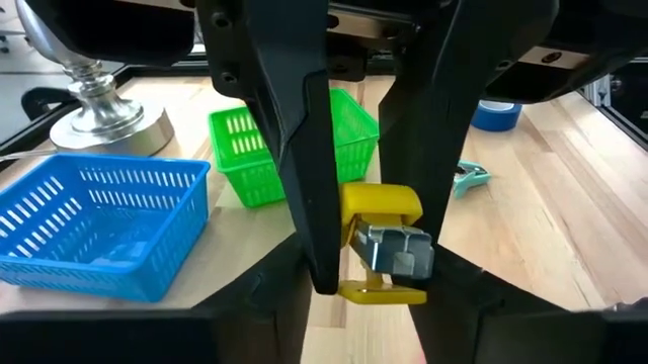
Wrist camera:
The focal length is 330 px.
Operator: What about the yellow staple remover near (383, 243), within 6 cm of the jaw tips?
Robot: yes
